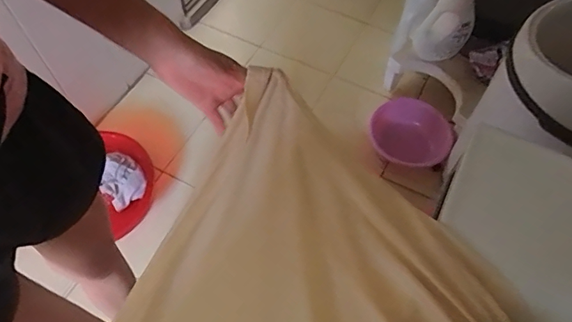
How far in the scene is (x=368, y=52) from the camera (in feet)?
5.22

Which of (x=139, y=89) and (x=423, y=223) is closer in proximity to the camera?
(x=423, y=223)

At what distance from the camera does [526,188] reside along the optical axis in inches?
17.63

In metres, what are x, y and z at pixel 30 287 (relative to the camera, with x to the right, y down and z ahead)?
(-0.333, 0.164, 0.584)

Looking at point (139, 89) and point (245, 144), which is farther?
point (139, 89)

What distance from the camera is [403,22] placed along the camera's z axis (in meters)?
1.52

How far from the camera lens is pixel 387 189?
40.0cm

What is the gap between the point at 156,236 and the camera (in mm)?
1269

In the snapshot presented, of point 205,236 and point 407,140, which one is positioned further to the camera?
point 407,140

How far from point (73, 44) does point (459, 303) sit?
4.776ft

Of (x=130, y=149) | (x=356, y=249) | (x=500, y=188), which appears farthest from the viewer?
(x=130, y=149)

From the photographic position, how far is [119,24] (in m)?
0.42

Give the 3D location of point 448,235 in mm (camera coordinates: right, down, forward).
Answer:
(142, 65, 381)

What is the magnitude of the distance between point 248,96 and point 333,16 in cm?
141.5

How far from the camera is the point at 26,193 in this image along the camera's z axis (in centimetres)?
46.6

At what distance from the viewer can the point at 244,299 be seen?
38.5 cm

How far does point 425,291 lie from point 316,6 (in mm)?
1598

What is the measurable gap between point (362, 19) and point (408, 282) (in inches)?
57.85

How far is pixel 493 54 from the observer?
135.6 centimetres

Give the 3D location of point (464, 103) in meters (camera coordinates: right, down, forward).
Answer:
(0.540, -0.174, 1.320)

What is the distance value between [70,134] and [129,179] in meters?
0.79

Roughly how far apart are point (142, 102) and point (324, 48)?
2.342 feet

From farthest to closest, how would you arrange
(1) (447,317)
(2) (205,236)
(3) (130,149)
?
(3) (130,149) → (2) (205,236) → (1) (447,317)
